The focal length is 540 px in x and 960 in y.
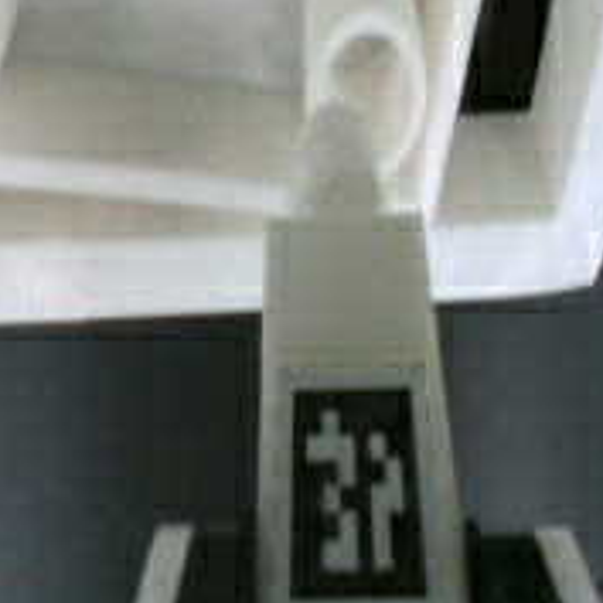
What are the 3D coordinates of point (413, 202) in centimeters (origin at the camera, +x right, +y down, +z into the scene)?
(3.4, -1.7, 16.0)

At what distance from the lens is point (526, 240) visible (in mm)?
168

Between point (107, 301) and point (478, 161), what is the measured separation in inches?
4.85

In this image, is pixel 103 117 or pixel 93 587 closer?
pixel 103 117

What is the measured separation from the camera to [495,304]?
22.7 centimetres

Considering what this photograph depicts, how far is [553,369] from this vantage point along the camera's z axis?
0.246m

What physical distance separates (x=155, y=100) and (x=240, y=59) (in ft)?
0.090

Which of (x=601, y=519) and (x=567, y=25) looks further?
(x=601, y=519)

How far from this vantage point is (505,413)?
10.27 inches

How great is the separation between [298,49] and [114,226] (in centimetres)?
6.5

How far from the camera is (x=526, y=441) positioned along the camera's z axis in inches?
10.68

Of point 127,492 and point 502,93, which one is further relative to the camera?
point 127,492

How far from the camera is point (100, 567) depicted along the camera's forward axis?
1.066 feet

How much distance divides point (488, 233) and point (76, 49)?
132 mm

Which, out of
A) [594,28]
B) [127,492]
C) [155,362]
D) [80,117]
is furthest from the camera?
[127,492]

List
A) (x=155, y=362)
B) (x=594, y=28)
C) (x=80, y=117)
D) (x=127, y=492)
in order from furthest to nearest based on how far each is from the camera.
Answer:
(x=127, y=492) > (x=155, y=362) > (x=80, y=117) > (x=594, y=28)

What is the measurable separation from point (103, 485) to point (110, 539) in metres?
0.033

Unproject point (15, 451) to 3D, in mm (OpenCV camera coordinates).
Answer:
(-139, 41, 270)

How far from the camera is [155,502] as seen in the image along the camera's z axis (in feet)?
0.962

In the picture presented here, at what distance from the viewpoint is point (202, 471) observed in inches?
11.06

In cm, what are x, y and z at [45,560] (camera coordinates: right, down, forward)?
(-14.7, 8.4, 32.0)

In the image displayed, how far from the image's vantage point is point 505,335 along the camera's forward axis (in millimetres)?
235

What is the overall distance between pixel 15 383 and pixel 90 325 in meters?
0.045
